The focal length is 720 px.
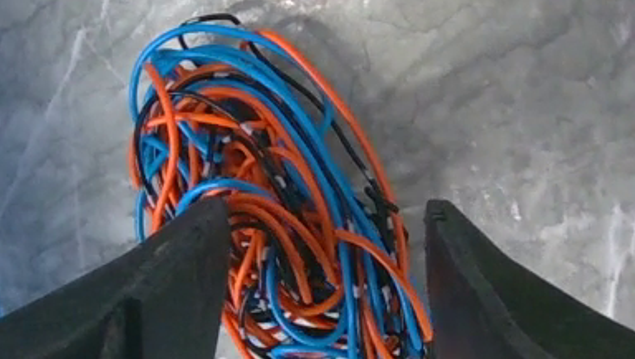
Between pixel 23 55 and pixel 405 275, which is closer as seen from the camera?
pixel 405 275

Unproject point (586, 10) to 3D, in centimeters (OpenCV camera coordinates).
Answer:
(6.0, -3.7, 15.4)

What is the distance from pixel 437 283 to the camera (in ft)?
0.413

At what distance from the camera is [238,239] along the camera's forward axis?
162mm

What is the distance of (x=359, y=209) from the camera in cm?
15.9

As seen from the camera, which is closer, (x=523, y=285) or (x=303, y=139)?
(x=523, y=285)

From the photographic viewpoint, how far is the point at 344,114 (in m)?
0.173

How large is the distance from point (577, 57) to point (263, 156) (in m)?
0.074

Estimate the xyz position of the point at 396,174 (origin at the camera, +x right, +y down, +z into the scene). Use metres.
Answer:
(0.020, -0.001, 0.183)

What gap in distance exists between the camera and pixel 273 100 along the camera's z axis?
0.160 metres

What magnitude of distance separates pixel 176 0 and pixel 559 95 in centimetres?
9.9

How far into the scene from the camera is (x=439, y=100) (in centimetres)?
17.3

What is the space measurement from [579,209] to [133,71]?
115mm

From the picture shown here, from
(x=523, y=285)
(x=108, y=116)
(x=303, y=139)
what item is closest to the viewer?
(x=523, y=285)

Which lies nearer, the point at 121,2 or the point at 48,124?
the point at 121,2

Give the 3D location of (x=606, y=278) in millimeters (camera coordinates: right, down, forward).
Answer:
(71, 24, 176)

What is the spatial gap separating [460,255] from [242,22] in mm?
100

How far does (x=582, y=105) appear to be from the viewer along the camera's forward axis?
162 millimetres

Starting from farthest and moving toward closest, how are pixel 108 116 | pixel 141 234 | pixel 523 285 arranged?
pixel 108 116 > pixel 141 234 > pixel 523 285

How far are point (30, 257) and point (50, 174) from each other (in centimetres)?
3.2

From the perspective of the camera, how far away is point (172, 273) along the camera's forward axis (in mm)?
104

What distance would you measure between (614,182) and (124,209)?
0.136 metres

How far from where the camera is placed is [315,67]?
178 millimetres
